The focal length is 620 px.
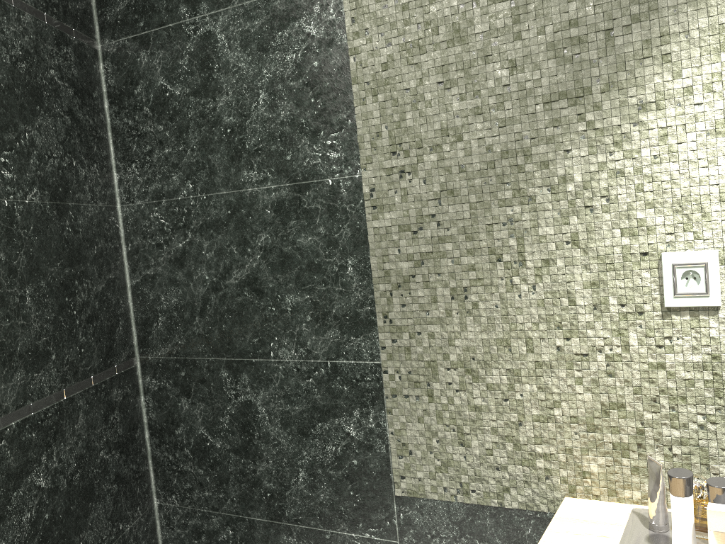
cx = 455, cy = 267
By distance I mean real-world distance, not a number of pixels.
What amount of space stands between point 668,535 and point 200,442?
1.58 metres

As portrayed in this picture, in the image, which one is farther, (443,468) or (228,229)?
(228,229)

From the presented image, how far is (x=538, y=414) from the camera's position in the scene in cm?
163

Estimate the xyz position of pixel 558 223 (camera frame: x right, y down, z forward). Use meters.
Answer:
(0.26, -0.11, 1.55)

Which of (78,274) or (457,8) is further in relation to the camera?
(78,274)

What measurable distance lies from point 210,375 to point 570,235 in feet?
4.39

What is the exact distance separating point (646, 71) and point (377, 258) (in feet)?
2.85

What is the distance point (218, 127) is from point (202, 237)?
37 cm

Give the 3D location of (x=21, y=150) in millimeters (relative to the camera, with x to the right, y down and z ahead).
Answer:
(-1203, -324, 1716)

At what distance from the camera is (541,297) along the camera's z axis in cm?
159

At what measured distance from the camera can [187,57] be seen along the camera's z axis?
201 cm

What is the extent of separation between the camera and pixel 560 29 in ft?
4.93

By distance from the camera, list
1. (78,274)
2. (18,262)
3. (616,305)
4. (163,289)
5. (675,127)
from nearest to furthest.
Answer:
(675,127) → (616,305) → (18,262) → (78,274) → (163,289)

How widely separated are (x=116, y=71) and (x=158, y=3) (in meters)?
0.30

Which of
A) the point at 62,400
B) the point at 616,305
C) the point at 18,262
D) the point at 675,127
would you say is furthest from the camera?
the point at 62,400

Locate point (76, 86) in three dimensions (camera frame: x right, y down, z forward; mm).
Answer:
(-1235, -590, 2015)

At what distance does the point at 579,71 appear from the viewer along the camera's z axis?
4.91 feet

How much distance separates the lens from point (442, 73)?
5.40 ft

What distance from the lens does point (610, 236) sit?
59.3 inches

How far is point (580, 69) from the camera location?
1493 millimetres

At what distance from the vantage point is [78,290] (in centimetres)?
193

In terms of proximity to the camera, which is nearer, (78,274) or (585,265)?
(585,265)

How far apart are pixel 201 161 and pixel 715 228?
5.18 feet
